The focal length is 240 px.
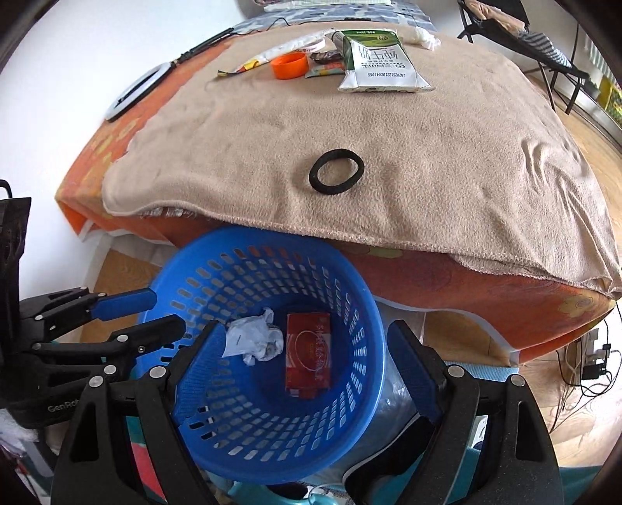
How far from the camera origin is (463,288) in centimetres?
18.7

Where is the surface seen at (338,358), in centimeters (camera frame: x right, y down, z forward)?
(5.1, 16.1, 35.9)

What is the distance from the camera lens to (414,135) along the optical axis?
16.1 cm

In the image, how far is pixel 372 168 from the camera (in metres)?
0.156

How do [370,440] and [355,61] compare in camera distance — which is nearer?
[355,61]

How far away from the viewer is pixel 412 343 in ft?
0.288

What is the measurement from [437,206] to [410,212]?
21mm

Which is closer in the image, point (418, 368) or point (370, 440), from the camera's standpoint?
point (418, 368)

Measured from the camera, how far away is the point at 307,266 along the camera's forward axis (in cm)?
25.4

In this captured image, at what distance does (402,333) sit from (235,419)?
0.263 meters

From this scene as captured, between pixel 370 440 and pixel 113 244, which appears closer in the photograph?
pixel 370 440

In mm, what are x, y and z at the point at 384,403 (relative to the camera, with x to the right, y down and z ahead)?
(131, 244, 332)

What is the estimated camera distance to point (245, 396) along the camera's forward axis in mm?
322

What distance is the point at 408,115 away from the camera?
169 mm

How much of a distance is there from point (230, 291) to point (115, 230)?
398 millimetres

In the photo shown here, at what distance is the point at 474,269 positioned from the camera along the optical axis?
0.412 feet

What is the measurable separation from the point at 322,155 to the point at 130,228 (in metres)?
0.406

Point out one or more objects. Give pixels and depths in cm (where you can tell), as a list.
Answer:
- black folding chair [503,36]
- orange flowered sheet [447,279]: 18.0 cm
- blue perforated basket [248,238]: 23.4 cm
- beige blanket [427,155]: 15.2 cm
- red box [309,352]: 37.3 cm
- black hair band [336,176]
